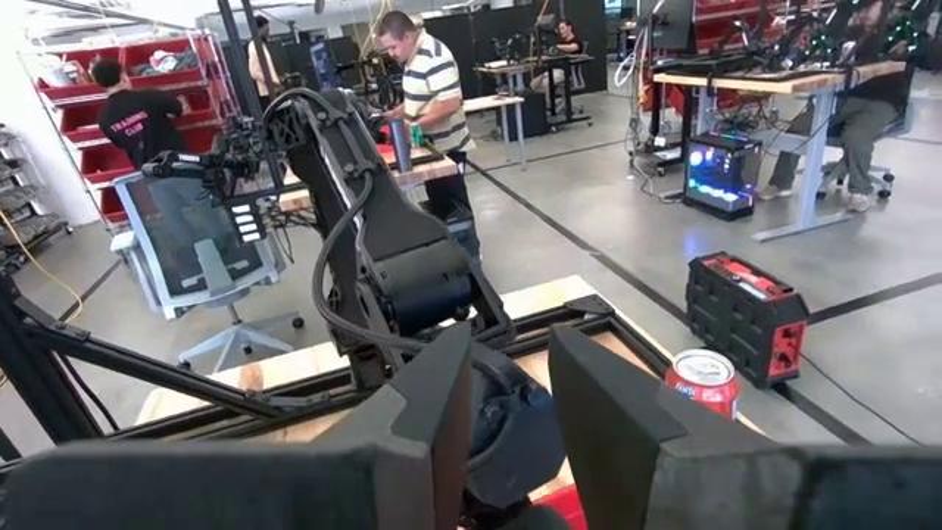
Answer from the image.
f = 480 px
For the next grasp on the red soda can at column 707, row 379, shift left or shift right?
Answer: Right, no doubt.
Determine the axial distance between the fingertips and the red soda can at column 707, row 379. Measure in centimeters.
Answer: 28.6 centimetres more.
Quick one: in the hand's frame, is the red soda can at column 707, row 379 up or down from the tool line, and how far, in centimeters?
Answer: Jog 20.6 centimetres down.
